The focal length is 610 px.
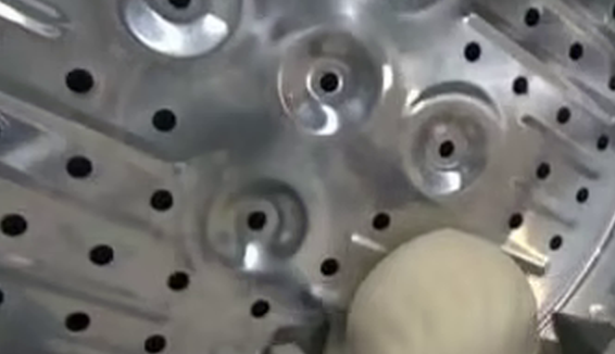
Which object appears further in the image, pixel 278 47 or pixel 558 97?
pixel 558 97

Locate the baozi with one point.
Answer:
(439,312)

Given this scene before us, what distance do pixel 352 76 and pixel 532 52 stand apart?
0.235 feet

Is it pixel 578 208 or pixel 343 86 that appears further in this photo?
pixel 578 208

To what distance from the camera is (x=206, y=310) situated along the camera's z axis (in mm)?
212

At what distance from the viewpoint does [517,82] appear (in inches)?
8.87

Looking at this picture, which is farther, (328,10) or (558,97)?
(558,97)

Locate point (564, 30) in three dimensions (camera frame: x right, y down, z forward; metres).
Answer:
(0.097, -0.056, 0.221)

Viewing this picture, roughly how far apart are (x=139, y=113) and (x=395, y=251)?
103 millimetres

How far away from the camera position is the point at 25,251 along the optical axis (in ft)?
0.630

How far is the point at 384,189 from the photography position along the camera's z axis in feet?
0.717

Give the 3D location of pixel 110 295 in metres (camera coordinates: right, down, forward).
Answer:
(-0.060, 0.037, 0.202)

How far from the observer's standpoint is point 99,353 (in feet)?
0.675

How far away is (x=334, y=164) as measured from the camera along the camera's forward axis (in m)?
0.211

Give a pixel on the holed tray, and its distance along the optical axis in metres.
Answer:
[191,117], 0.195 metres

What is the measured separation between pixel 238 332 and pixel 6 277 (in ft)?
0.276

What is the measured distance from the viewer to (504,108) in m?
0.222

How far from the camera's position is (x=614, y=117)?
0.234 m

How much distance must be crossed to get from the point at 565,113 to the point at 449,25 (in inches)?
2.50
